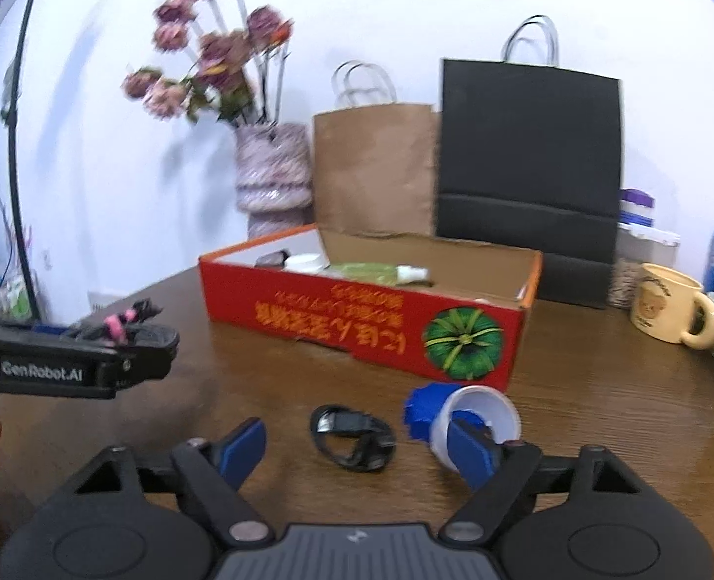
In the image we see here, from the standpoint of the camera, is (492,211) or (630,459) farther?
(492,211)

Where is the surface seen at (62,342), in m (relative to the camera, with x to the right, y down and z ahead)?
(-0.122, 0.017, 0.114)

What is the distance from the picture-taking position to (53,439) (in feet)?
0.62

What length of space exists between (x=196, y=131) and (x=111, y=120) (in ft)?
1.27

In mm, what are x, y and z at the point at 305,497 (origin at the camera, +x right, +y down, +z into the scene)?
(-27, 107, 169)

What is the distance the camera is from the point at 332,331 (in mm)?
310

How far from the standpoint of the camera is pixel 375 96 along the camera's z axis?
0.57 metres

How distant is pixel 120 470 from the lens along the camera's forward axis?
0.213 feet

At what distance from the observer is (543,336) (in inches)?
13.71

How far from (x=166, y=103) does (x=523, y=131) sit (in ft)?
1.72

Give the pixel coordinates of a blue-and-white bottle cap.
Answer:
(461, 418)

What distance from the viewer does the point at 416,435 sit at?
0.687 feet

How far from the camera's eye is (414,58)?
52.5cm

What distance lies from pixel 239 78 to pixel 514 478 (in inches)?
22.89

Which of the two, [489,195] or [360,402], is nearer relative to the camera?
[360,402]

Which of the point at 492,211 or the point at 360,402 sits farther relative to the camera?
the point at 492,211

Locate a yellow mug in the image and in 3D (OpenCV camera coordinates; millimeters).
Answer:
[668,311], at (373, 11, 321)

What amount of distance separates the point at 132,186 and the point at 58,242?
63.2 cm

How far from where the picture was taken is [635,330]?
361 mm
